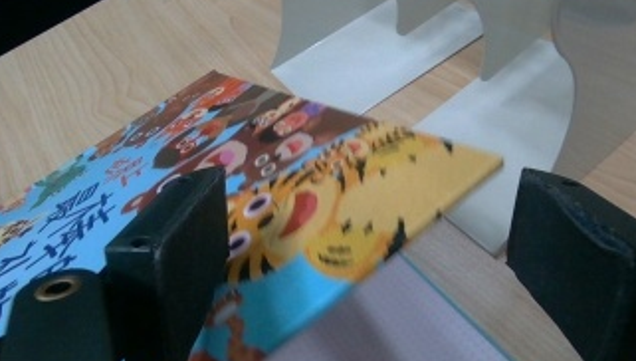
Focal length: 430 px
Tell me the depth offset from the spot at pixel <520, 244> to the cover at <383, 193>.
A) 3.1 cm
B) 1.4 cm
C) 2.1 cm
A)

distance from camera to the page at <373, 346>?
A) 18.0 cm
B) 29.3 cm
A)

Can you tell how far the spot at pixel <516, 22> is from the camera?
A) 21.6 cm
B) 10.2 cm
C) 14.8 cm
D) 7.0 cm
A)

Give the 3D distance separating the cover at <383, 193> and the spot at pixel <516, 22>.
A) 8.1 cm
B) 26.9 cm
C) 49.2 cm
D) 14.8 cm
D)

Does the spot at pixel <329, 26> lie beyond 50 cm of the camera?
A) Yes
B) No
B)

How far away does the spot at pixel <407, 298> sit from the point where this was shot?
A) 6.6 cm
B) 18.8 cm
C) 11.1 cm
B)

Depth to the spot at pixel <175, 254>, please.
A) 7.3 cm
B) 10.3 cm
A)

I'm trying to figure out if the spot at pixel <411, 161> or the spot at pixel <240, 199> is closer to the camera. Which?
A) the spot at pixel <240, 199>
B) the spot at pixel <411, 161>
B)

